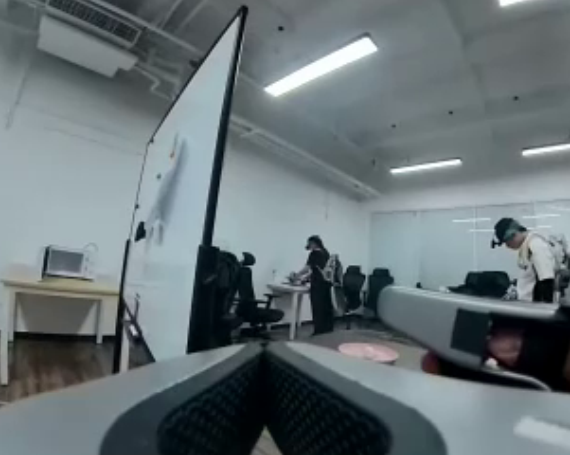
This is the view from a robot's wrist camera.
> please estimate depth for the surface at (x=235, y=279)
96.8 inches
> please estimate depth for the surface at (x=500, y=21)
84.2 inches
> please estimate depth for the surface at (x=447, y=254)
189.4 inches
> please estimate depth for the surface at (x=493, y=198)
176.6 inches
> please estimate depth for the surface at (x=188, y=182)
23.5 inches
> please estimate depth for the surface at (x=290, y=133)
173.7 inches
